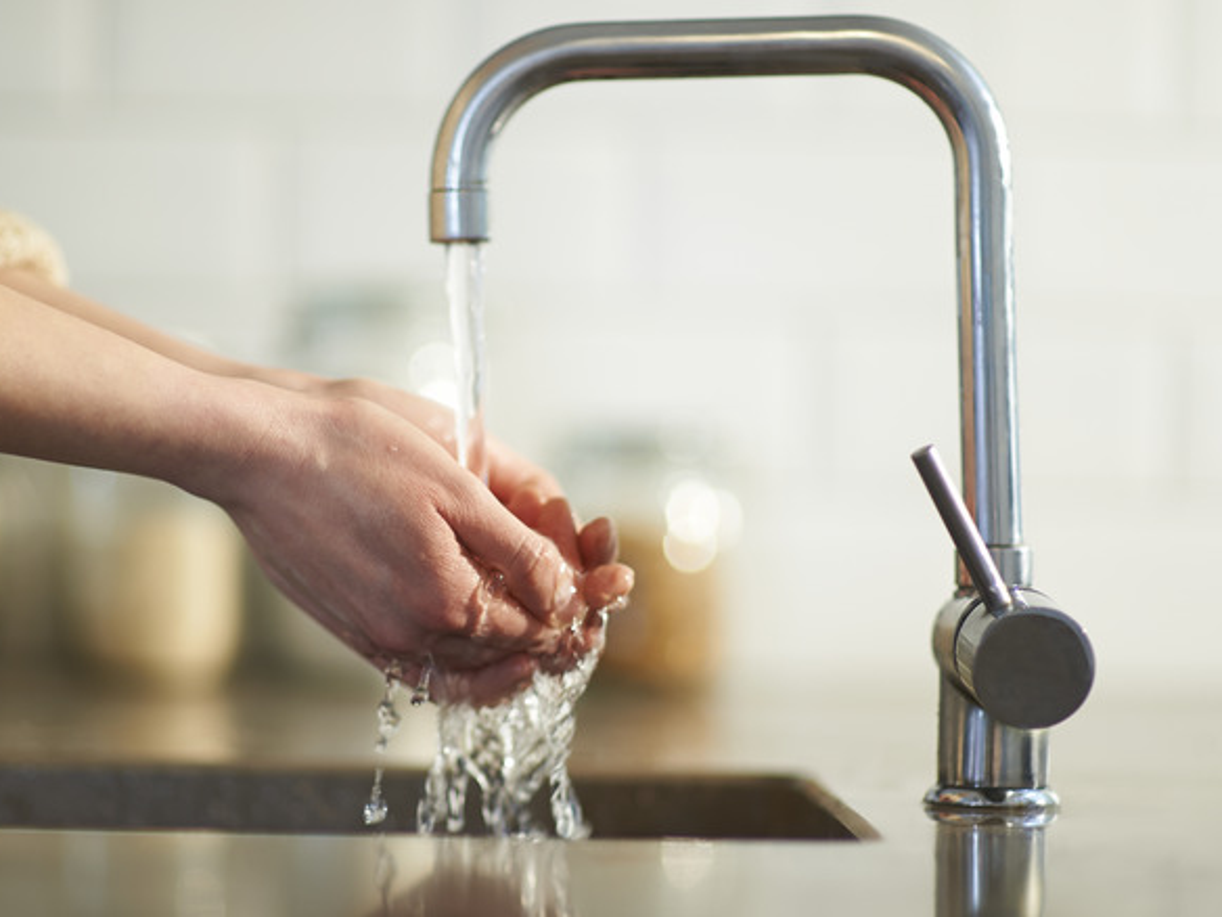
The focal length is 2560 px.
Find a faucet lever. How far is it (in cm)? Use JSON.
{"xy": [1005, 629], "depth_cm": 90.6}
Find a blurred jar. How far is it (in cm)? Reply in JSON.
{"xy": [660, 551], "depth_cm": 136.6}
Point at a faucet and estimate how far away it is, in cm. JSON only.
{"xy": [988, 608], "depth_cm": 91.4}
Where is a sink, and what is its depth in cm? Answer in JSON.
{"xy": [222, 800], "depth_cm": 112.9}
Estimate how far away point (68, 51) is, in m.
1.458
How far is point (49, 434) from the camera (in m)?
0.863
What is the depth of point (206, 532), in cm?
138.6
